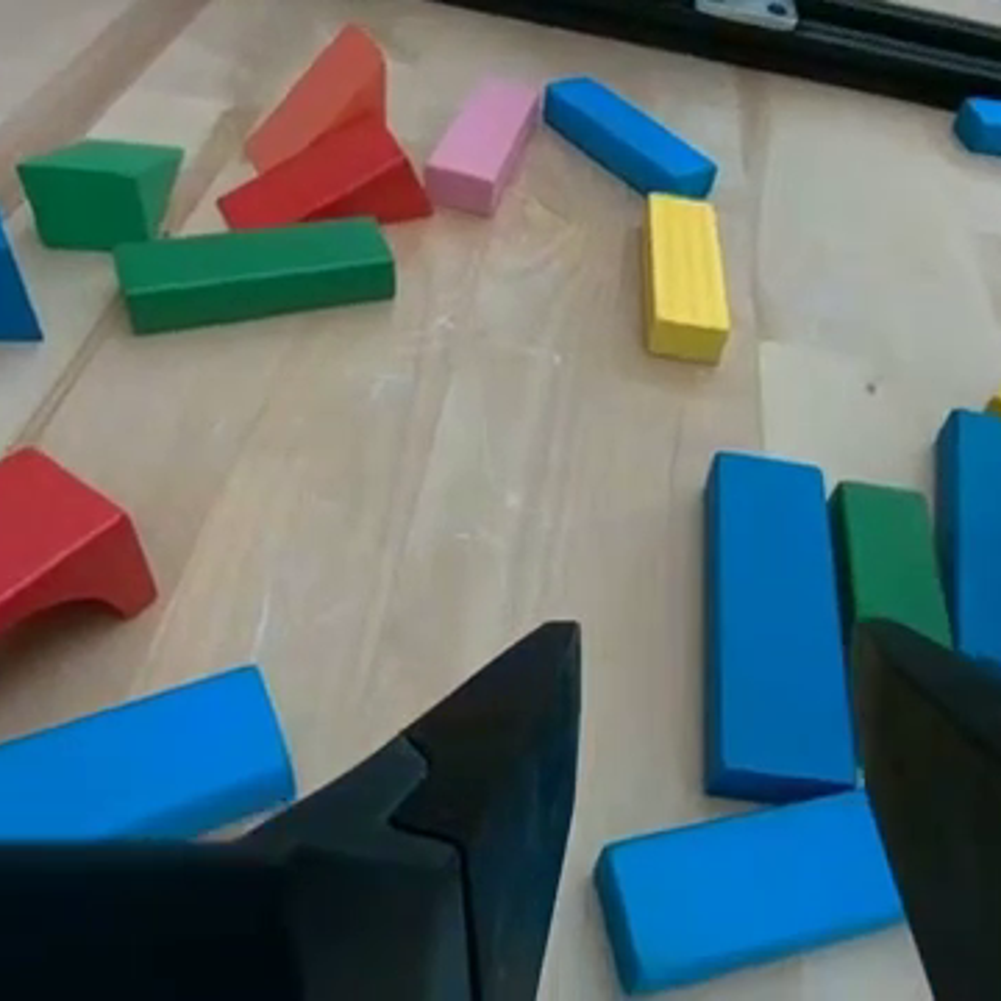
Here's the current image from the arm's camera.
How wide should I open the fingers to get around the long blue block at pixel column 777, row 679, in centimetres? 3.1 cm.
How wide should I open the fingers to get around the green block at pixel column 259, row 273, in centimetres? 2.5 cm.
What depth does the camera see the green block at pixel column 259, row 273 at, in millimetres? 252 mm.
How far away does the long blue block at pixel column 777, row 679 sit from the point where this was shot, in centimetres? 19.9 cm.
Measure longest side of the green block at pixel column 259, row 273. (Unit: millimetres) 72 mm.
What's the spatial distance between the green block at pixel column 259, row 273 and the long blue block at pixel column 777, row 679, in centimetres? 17.9 cm.
